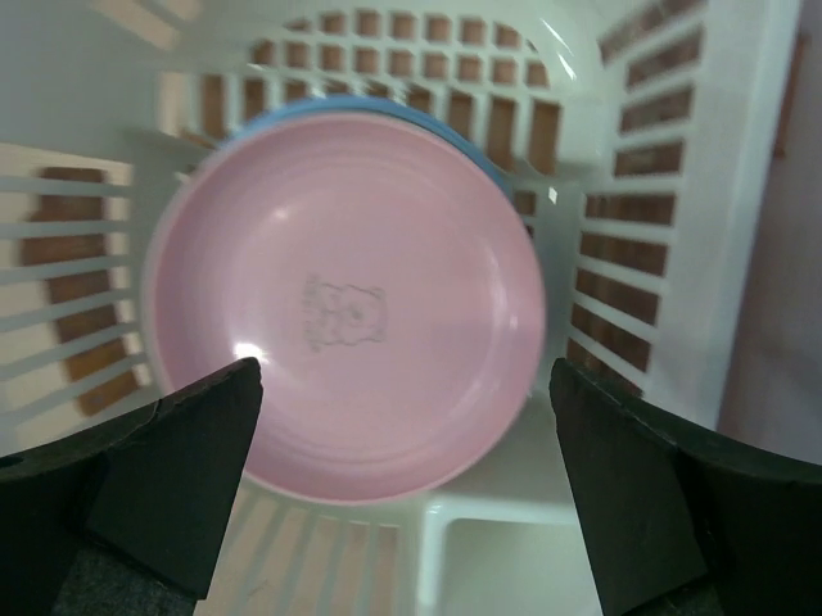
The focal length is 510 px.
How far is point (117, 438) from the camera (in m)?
0.086
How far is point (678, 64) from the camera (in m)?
0.216
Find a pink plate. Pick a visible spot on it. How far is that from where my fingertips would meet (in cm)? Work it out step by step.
Where the fingertips would meet: pixel (403, 368), depth ≈ 14.9 cm
Pink plate: pixel (338, 249), depth ≈ 27.1 cm
Forward = object depth − fingertip depth = 27.1 − 14.9 = 12.2 cm
Right of the fingertips ≈ -3.9 cm
Down from the fingertips ≈ -4.8 cm
Distance = √(forward² + right² + down²) = √(12.2² + (-3.9)² + (-4.8)²) = 13.7 cm
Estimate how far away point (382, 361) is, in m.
0.278
